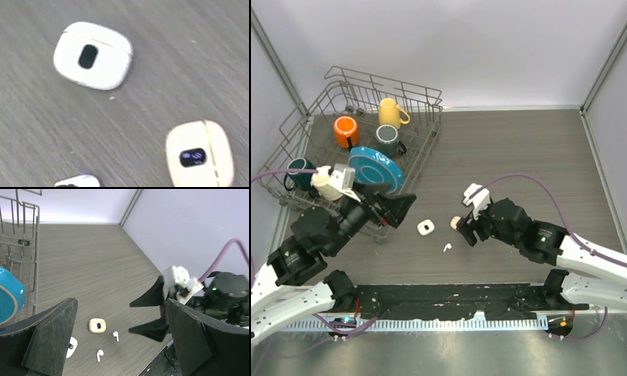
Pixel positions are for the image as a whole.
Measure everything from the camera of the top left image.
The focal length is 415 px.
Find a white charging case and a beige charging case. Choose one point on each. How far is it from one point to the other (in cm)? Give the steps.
White charging case: pixel (93, 55), depth: about 28.9 cm
Beige charging case: pixel (199, 159), depth: about 27.9 cm
Difference in the image plane: about 10.3 cm
Depth difference = 28.9 - 27.9 = 1.0 cm
Distance = sqrt(difference in the image plane^2 + depth difference^2) = sqrt(10.3^2 + 1.0^2) = 10.3 cm
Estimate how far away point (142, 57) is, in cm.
31.6
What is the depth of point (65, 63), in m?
0.290
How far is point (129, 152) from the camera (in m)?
0.301
